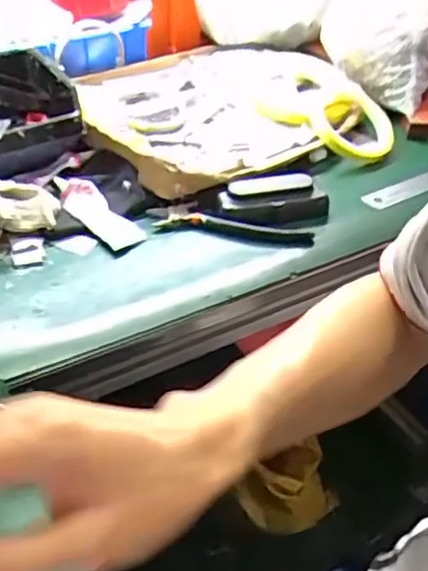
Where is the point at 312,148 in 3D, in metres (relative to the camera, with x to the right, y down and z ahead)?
(0.102, -0.143, 0.664)

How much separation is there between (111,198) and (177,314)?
0.163 metres

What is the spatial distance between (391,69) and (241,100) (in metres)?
0.168

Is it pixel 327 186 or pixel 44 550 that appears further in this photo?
pixel 327 186

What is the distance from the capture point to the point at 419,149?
2.267 feet

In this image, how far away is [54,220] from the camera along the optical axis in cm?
55.1

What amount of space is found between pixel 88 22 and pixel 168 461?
561 mm

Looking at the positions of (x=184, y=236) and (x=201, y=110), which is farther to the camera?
(x=201, y=110)

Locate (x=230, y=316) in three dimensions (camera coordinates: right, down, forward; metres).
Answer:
(0.014, 0.026, 0.515)

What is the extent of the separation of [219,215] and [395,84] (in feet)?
0.957

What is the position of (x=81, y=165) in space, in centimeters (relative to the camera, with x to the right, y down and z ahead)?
(-13.7, -12.4, 63.7)

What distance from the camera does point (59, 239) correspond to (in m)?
0.545

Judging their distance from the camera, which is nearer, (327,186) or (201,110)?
(327,186)

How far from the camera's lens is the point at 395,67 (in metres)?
0.710

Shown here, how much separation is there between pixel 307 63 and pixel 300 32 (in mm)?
116

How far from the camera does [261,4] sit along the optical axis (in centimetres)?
89.0

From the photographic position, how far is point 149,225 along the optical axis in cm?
57.3

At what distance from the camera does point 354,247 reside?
1.835ft

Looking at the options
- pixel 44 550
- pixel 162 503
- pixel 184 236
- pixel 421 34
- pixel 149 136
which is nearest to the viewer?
pixel 44 550

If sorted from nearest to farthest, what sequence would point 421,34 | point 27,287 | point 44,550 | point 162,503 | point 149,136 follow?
point 44,550 → point 162,503 → point 27,287 → point 149,136 → point 421,34

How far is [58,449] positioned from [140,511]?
1.64 inches

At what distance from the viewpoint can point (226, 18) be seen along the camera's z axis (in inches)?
33.22

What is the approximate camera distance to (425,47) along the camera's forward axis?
0.708 meters
